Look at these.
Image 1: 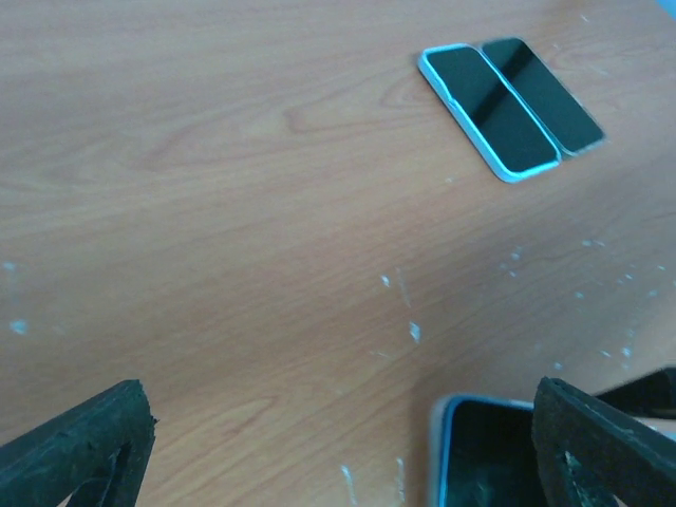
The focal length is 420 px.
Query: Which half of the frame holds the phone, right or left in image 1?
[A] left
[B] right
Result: [B] right
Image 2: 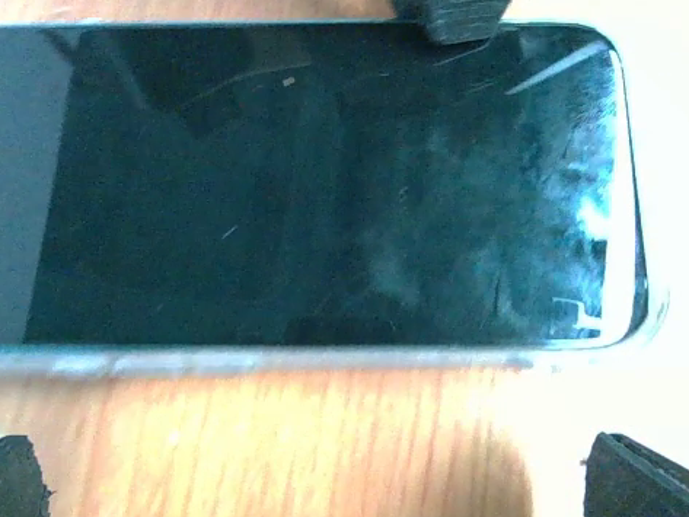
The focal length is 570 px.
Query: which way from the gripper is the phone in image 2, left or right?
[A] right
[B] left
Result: [B] left
